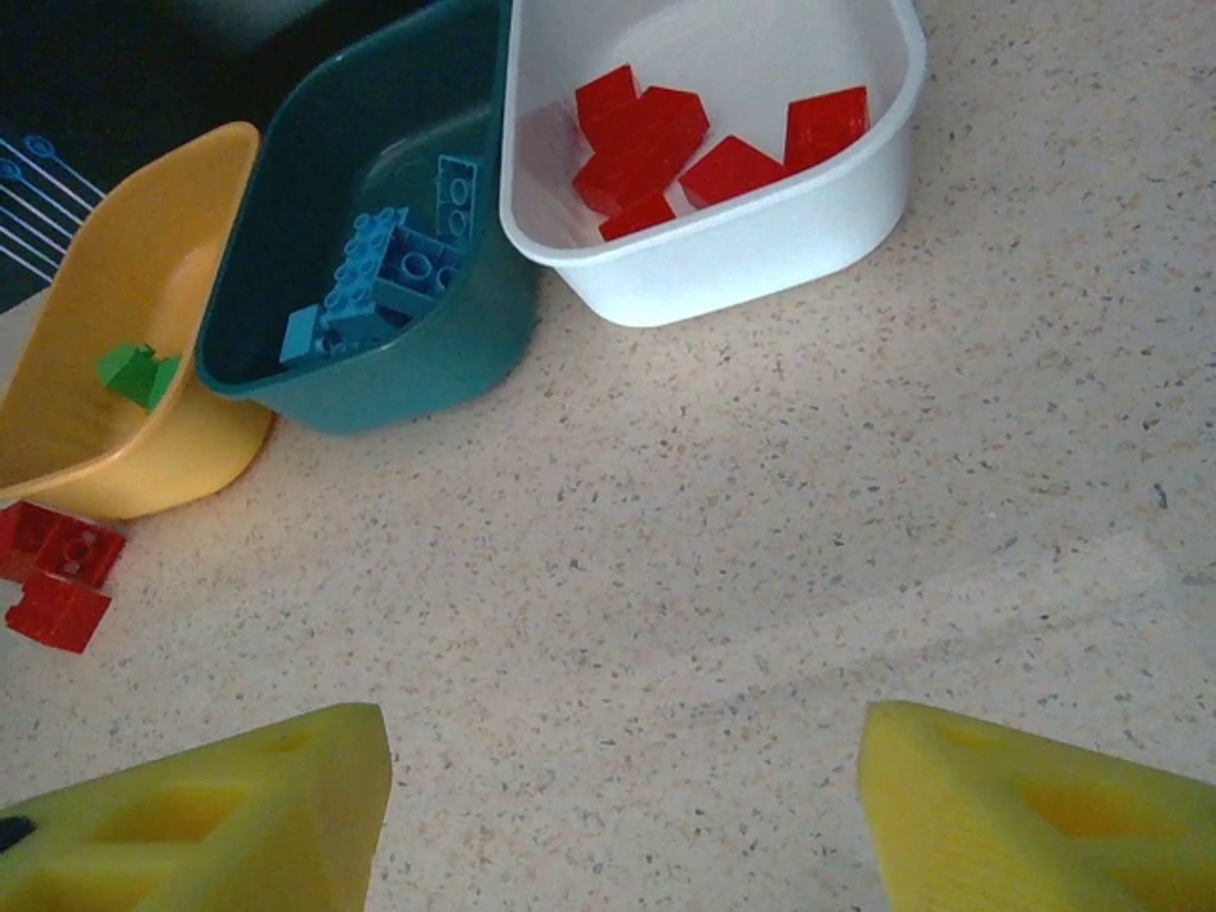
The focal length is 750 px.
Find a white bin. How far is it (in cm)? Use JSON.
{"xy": [753, 56], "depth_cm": 37.2}
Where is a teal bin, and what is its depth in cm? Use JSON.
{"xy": [356, 141], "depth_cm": 46.2}
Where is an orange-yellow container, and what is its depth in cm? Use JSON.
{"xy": [133, 266], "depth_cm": 50.3}
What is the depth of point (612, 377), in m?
0.32
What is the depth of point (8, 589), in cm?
45.2
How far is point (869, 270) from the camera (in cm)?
29.1
